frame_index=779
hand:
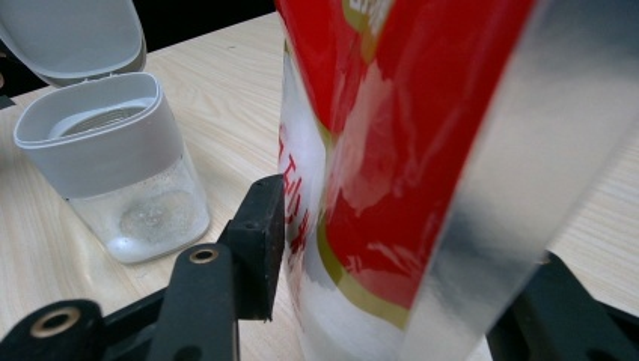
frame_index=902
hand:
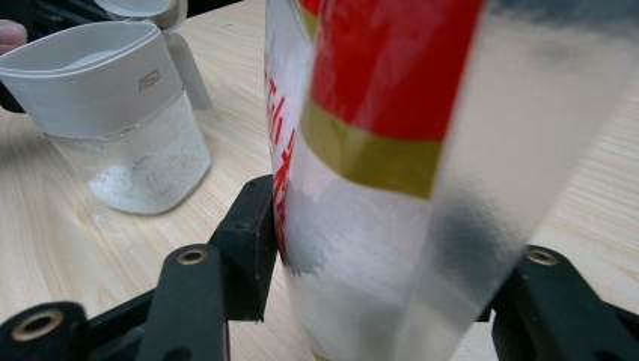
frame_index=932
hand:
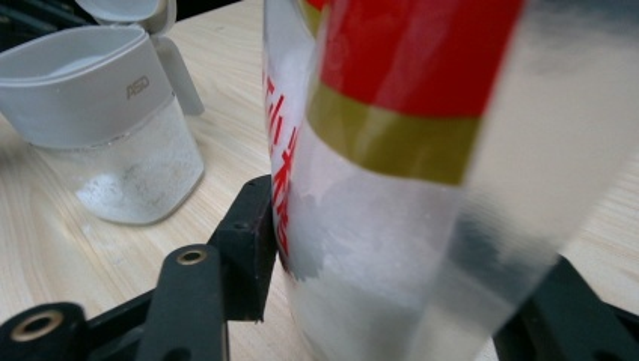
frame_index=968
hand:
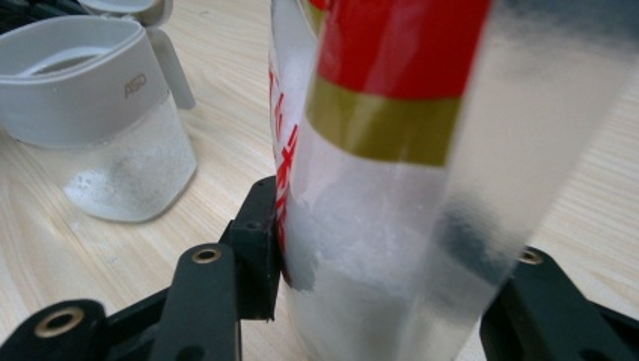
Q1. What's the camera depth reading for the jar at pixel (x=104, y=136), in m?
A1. 0.164

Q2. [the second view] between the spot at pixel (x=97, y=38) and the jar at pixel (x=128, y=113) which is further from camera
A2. spot at pixel (x=97, y=38)

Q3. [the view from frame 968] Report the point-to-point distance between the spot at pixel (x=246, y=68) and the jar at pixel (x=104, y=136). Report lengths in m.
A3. 0.228

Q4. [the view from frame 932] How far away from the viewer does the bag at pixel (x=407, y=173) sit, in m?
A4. 0.055

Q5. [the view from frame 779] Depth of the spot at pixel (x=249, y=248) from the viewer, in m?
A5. 0.074

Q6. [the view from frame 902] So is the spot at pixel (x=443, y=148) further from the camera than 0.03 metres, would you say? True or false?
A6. true

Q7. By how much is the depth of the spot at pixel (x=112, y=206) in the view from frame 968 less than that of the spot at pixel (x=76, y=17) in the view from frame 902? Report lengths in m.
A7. 0.047

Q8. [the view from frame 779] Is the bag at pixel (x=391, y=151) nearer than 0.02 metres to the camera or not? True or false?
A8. false

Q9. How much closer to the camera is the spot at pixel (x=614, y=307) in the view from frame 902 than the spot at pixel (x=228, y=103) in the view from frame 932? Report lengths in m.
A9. 0.273

